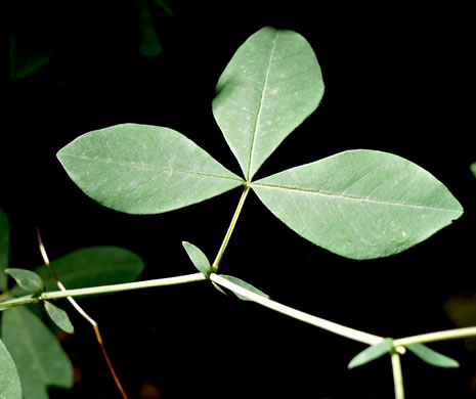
How wide does the green leaflet at (359, 203) measure? Reply in plain English. -> The green leaflet at (359, 203) has a width of 0.026 meters.
Figure out the length of the green leaflet at (359, 203). Reply in plain English. -> The span of the green leaflet at (359, 203) along its longest direction is 0.050 meters.
